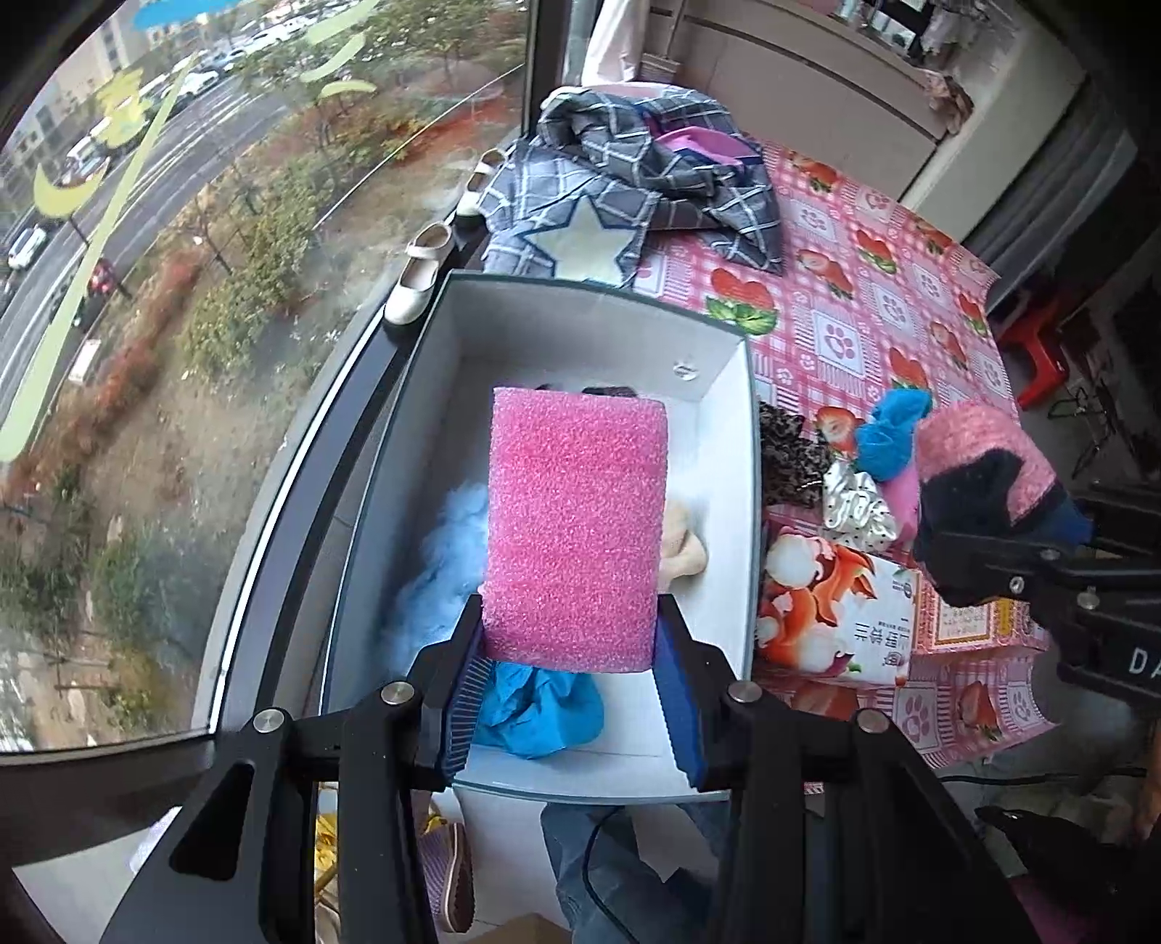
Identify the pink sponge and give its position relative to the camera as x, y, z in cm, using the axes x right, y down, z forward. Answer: (0.2, 0.8, 10.3)
